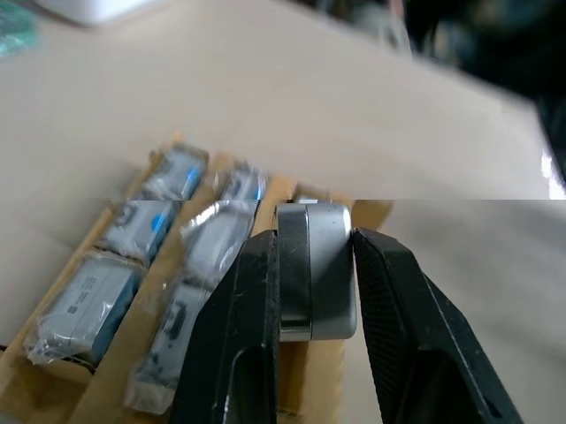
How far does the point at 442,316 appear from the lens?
0.207ft

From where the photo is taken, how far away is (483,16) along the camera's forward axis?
0.87m

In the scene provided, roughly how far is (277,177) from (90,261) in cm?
12.5

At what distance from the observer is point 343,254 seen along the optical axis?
9.8 centimetres

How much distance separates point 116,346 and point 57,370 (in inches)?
0.88

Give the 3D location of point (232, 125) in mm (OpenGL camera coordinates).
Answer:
(-48, 84, -331)

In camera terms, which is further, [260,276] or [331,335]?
[331,335]

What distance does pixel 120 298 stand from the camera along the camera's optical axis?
15.4 cm

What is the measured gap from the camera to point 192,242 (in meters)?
0.18

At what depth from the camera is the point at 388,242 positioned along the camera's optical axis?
8.4cm

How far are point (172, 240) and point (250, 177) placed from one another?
6.3 centimetres

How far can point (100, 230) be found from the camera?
180 millimetres

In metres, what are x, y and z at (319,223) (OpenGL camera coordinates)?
(0.010, -0.003, -0.099)

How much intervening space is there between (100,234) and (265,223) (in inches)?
3.49

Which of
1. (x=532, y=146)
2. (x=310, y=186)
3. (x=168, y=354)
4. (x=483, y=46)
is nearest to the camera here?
(x=168, y=354)

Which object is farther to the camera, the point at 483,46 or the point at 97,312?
the point at 483,46

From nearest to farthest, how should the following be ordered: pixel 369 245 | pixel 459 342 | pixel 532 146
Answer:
pixel 459 342
pixel 369 245
pixel 532 146

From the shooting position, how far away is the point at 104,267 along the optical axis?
0.16 metres

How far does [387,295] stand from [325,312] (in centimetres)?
3.1

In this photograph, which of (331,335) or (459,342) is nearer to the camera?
(459,342)

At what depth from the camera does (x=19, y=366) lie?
14.3cm

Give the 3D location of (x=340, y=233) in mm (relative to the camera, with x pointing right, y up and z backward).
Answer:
(16, -6, -99)
